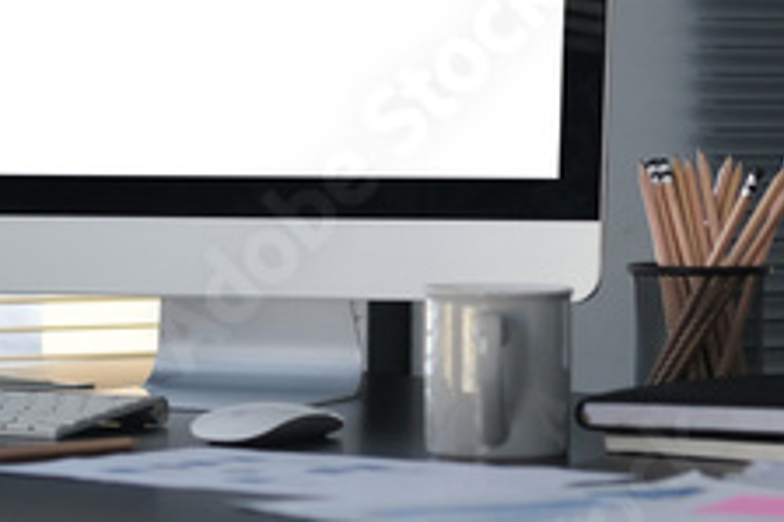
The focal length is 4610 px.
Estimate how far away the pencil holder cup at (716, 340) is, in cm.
320.8
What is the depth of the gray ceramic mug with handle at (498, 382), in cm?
295.9
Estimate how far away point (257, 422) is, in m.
3.004
